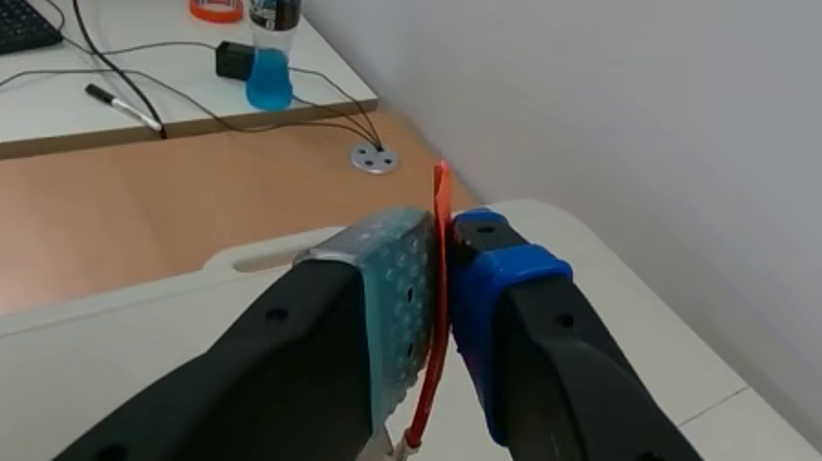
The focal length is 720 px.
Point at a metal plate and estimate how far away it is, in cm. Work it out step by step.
Location: (367, 160)
Opposite edges: (350, 154), (398, 164)
Apparent size = sqrt((398 - 350)^2 + (164 - 154)^2) = 49 px
Physical size: about 7.3 cm
Distance from the camera = focal length * physical size / apparent size = 720 * 7.3 / 49 = 107.3 cm
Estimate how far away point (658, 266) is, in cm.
83.0
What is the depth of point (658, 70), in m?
0.766
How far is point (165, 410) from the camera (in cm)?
6.9
